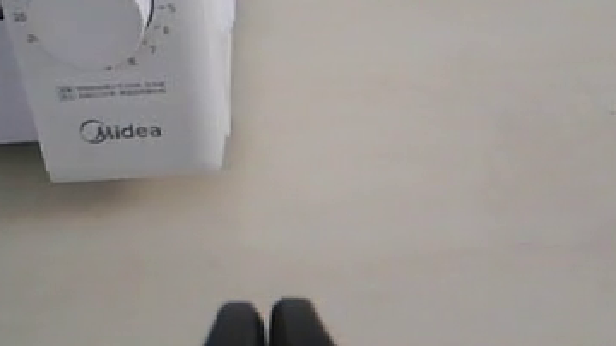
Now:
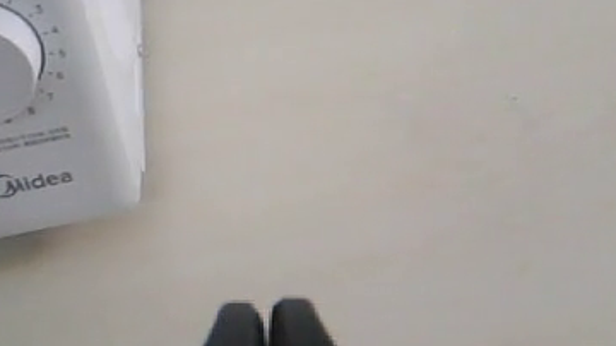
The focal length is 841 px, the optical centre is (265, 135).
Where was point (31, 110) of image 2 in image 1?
[132, 60]
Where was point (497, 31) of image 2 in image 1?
[601, 42]
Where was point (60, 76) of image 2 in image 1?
[166, 30]
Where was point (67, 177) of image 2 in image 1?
[156, 131]
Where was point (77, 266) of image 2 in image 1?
[153, 220]
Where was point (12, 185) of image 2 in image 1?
[102, 132]
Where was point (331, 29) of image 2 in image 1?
[427, 19]
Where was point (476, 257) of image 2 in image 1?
[558, 268]
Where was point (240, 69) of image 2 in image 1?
[331, 47]
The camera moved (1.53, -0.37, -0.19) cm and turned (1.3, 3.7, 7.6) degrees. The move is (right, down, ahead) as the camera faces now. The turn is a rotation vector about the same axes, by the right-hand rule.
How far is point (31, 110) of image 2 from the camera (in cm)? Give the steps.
Same point in image 1: (132, 60)
Lens distortion: small
With the camera's turn undone = (132, 60) rotated by (-1.3, -3.7, -7.6) degrees = (68, 100)
Shift in x = 68 − 31 = 37 px
Pixels from centre = 68 − 265 = -197 px
Depth = (focal length × move right − pixels from centre × move ahead) / shift = (841 × 1.53 − (-197) × (-0.19)) / 37 = (1286.73 − 37.43) / 37 = 1249.3 / 37 = 33.8 cm
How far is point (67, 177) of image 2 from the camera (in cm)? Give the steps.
Same point in image 1: (156, 131)
Lens distortion: small
With the camera's turn undone = (156, 131) rotated by (-1.3, -3.7, -7.6) degrees = (102, 168)
Shift in x = 102 − 67 = 35 px
Pixels from centre = 102 − 265 = -163 px
Depth = (focal length × move right − pixels from centre × move ahead) / shift = (841 × 1.53 − (-163) × (-0.19)) / 35 = (1286.73 − 30.97) / 35 = 1255.76 / 35 = 35.9 cm
